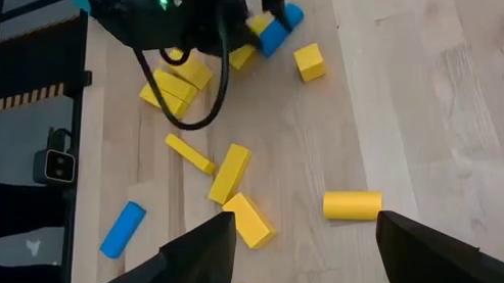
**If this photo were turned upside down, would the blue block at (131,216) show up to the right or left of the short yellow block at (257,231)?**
right

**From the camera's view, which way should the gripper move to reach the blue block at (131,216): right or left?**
left

